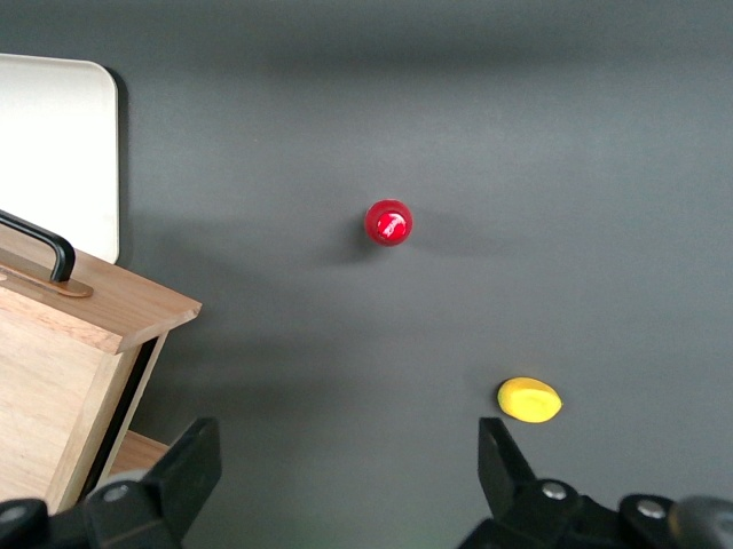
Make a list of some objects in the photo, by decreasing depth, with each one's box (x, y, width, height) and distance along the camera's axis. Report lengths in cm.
- yellow oval object: [498, 377, 64, 46], 60.1 cm
- white tray: [0, 54, 119, 209], 56.7 cm
- wooden box: [0, 225, 200, 287], 39.6 cm

